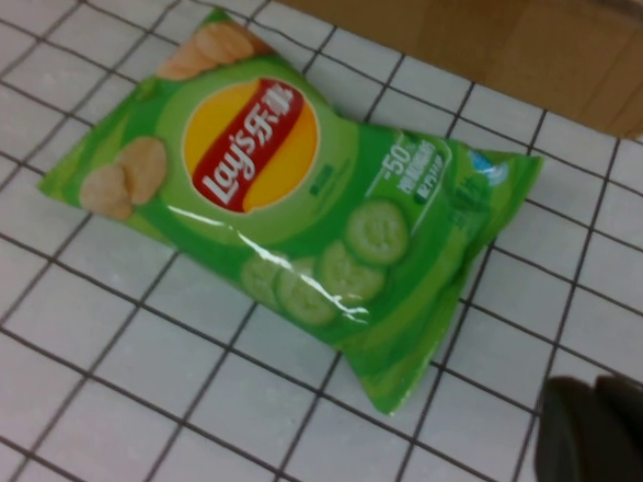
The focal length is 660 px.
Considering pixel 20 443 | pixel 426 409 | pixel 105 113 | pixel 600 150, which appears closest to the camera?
pixel 20 443

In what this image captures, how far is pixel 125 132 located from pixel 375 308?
0.14 meters

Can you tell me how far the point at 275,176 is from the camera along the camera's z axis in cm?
29.3

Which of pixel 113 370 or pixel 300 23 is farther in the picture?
pixel 300 23

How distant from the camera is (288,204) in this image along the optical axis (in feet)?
0.95

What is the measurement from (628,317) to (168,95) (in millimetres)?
260

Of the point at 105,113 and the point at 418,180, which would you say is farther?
the point at 105,113

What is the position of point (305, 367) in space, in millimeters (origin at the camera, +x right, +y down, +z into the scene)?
(-8, 60, 313)

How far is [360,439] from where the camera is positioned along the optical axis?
30.0 cm

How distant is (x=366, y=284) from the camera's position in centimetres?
28.4

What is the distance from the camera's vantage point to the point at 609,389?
0.11m

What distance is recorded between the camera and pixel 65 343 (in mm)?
303

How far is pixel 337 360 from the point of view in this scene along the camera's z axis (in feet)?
1.04

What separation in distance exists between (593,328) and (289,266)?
0.553 feet

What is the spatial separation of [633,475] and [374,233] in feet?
0.68

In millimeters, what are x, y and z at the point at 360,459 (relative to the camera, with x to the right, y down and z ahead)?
(18, 97, 296)

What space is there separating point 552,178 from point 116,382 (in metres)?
0.27

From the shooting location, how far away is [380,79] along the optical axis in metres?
0.41

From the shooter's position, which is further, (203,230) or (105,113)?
(105,113)

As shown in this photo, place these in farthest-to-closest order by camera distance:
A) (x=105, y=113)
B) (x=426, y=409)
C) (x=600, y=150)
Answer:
(x=600, y=150), (x=105, y=113), (x=426, y=409)

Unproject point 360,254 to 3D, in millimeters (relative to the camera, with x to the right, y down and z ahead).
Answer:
(17, 6, 286)

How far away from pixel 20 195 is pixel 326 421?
0.19m

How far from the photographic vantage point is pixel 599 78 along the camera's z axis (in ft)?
1.25
